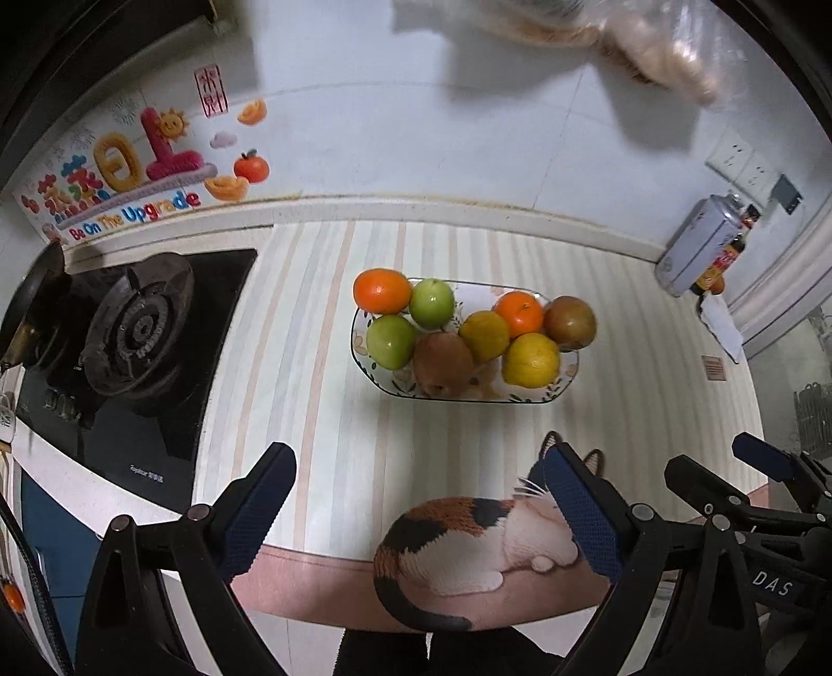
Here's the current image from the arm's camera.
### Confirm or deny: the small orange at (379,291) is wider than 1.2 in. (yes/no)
Yes.

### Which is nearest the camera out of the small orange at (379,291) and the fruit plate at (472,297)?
small orange

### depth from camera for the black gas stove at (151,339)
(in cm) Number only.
34.0

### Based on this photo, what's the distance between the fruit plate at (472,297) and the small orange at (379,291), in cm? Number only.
13.1

